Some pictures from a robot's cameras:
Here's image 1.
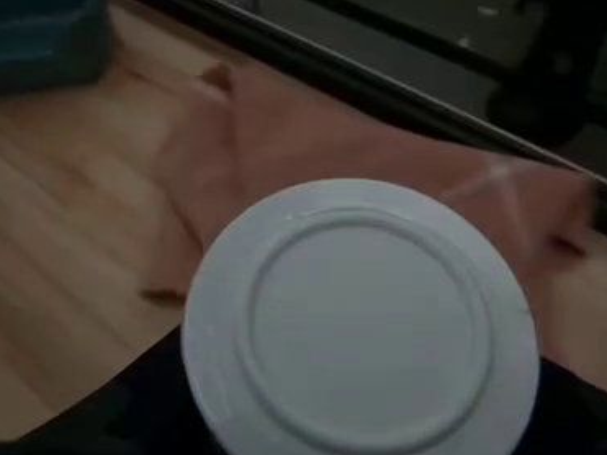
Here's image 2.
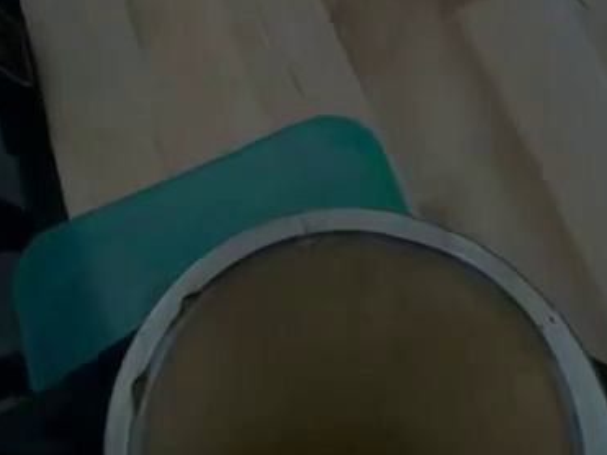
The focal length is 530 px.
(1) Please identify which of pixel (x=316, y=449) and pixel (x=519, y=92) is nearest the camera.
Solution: pixel (x=316, y=449)
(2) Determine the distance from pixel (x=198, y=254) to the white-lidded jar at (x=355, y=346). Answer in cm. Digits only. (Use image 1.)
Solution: 25.9
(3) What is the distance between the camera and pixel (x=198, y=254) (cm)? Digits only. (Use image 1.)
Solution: 31.3
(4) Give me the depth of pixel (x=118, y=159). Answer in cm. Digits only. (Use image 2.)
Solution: 25.4
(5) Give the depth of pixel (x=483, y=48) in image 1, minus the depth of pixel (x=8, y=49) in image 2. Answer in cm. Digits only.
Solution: 141.7
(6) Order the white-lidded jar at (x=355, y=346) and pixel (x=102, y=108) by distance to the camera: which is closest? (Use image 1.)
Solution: white-lidded jar at (x=355, y=346)
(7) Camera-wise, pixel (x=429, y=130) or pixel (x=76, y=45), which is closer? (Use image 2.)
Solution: pixel (x=429, y=130)
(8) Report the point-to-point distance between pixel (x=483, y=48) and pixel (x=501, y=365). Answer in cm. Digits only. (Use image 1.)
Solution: 178.3
